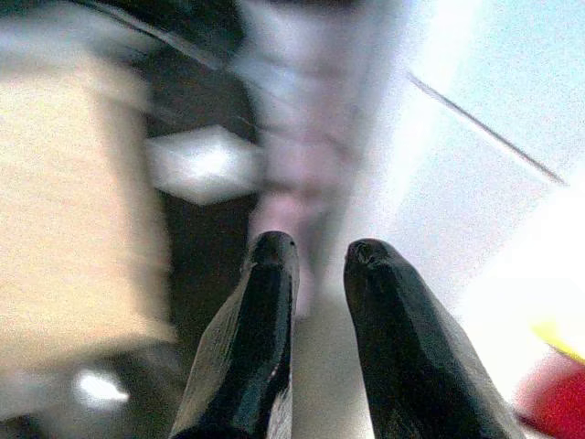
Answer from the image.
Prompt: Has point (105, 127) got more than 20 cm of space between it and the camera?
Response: Yes

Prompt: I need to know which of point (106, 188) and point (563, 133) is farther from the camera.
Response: Point (106, 188)

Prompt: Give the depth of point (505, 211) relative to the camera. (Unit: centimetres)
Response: 20.4 cm

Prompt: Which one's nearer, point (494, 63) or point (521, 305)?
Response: Point (494, 63)

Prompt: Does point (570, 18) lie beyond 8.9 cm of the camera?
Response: Yes

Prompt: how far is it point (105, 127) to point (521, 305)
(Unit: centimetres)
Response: 30.8 cm

